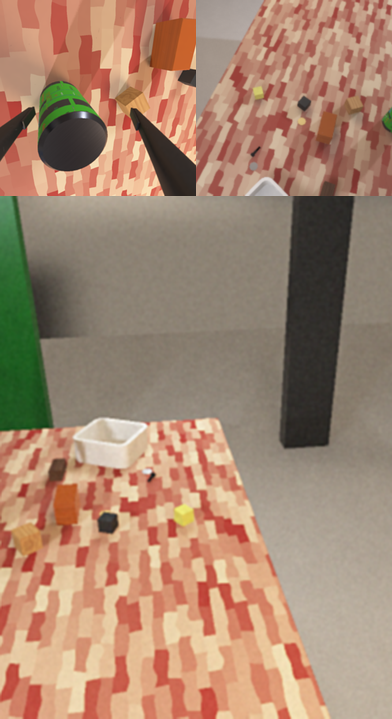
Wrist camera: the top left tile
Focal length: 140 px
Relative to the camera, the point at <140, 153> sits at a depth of 36 cm.
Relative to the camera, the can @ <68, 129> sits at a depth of 11 cm.
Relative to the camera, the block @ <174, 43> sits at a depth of 21 cm.
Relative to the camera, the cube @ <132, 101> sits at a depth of 24 cm.
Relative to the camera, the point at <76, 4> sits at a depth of 19 cm.
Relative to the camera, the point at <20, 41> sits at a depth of 18 cm.
